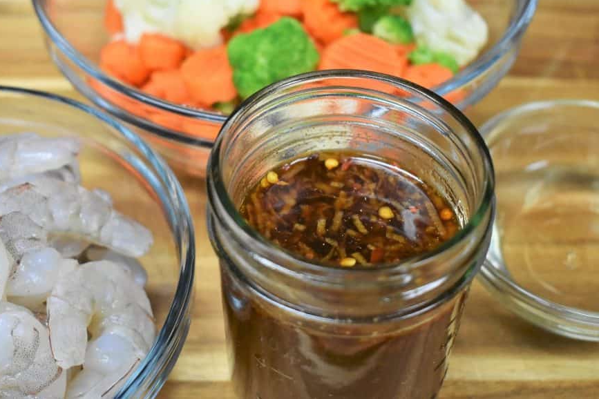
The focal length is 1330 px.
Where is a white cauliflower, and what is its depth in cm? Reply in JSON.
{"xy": [180, 6], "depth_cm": 48.8}
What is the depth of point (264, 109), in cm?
37.7
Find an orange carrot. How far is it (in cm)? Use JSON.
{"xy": [363, 54], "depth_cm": 46.5}
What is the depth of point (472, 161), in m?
0.363
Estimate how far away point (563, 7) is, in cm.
54.5
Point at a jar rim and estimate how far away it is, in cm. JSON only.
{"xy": [338, 271], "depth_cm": 33.6}
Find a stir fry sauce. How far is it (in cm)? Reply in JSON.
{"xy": [349, 211], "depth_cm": 37.5}
